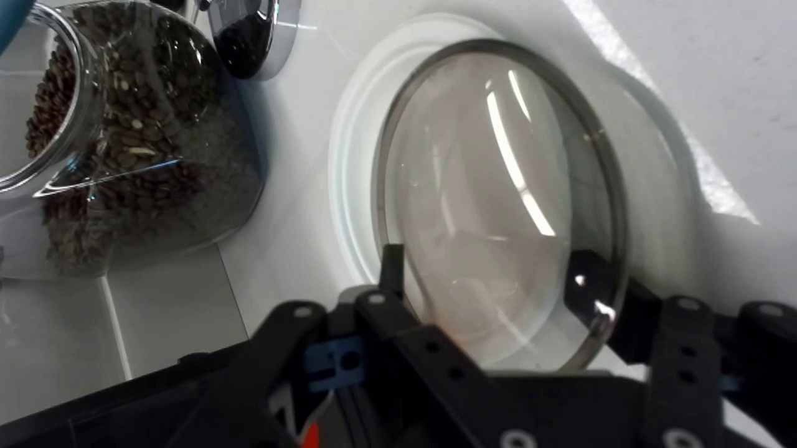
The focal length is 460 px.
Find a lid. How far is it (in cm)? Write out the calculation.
Location: (499, 200)
Opposite edges: (495, 40), (503, 361)
Span in pixels = √((503 − 495)² + (361 − 40)²) = 321 px
Physical span ≈ 12.6 cm
Depth = focal length × physical span ÷ span in pixels = 460 × 12.6 ÷ 321 = 18.1 cm
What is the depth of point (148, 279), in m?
0.434
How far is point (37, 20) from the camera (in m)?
0.275
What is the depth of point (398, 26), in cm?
22.1
